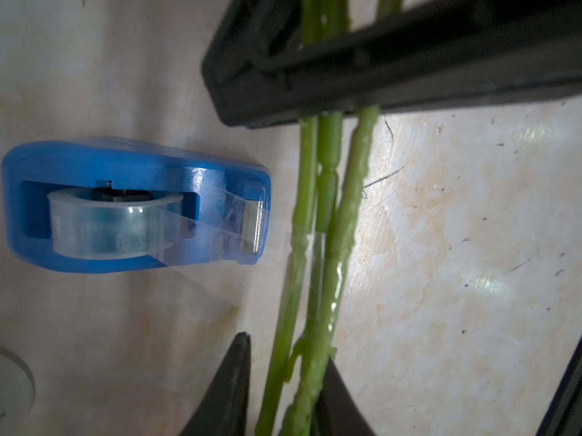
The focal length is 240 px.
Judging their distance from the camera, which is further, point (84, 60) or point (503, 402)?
point (503, 402)

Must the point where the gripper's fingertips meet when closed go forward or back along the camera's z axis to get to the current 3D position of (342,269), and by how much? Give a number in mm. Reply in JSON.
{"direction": "back", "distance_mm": 39}

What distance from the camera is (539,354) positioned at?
0.235 m

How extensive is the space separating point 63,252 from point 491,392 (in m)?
0.333

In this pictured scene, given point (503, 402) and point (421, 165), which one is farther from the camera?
point (503, 402)

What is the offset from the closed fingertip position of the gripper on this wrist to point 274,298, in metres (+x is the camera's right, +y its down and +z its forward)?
(-0.005, 0.007, 0.081)

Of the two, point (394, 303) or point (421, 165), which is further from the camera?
point (394, 303)

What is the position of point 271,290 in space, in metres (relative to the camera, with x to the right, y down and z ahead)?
(-0.014, 0.048, 0.175)

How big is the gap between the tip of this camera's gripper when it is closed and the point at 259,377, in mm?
117

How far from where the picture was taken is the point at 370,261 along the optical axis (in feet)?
0.603

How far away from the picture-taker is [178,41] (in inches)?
5.11

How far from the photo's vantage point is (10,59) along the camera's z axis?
0.117 m

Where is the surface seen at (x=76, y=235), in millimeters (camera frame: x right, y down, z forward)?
(-83, 6, 89)

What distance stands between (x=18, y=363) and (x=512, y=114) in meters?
0.366

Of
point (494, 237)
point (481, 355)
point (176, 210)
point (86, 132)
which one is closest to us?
point (176, 210)

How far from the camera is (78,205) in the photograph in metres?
0.086

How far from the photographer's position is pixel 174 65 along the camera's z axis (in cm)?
13.2

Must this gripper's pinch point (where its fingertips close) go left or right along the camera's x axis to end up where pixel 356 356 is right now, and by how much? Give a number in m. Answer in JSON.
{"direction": "right", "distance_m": 0.058}

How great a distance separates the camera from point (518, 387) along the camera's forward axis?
0.789ft

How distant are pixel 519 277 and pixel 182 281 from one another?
0.262m

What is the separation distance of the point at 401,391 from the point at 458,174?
6.79 inches

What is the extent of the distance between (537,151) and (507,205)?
40mm

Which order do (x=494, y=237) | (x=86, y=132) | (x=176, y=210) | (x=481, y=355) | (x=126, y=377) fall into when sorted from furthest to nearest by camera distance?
(x=481, y=355) → (x=494, y=237) → (x=126, y=377) → (x=86, y=132) → (x=176, y=210)

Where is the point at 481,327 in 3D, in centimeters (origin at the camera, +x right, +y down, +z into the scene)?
(15.7, 8.5, 21.7)

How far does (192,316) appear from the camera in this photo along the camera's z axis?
169 millimetres

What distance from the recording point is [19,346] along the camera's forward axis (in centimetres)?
15.2

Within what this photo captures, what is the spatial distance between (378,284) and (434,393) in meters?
0.116
